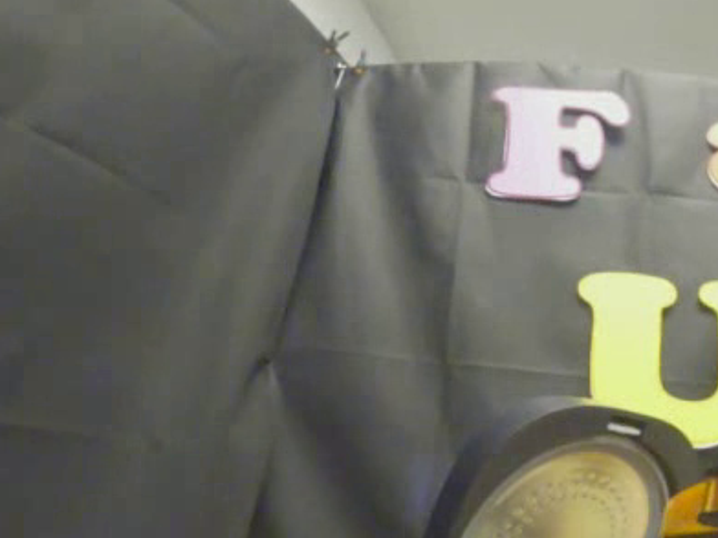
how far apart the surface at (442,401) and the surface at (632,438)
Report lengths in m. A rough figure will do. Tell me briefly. Approximately 0.57 m.
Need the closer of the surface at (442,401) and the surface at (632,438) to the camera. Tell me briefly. It's the surface at (632,438).
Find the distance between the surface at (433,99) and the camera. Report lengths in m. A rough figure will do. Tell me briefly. Roughly 1.34 m.
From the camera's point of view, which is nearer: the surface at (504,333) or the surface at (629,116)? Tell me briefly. The closer one is the surface at (504,333).
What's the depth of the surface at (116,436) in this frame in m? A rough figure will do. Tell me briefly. The surface at (116,436) sits about 0.68 m away.
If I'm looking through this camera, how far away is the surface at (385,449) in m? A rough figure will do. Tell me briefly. Its depth is about 0.91 m.
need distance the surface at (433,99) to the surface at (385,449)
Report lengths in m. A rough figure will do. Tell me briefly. 0.92 m or so.
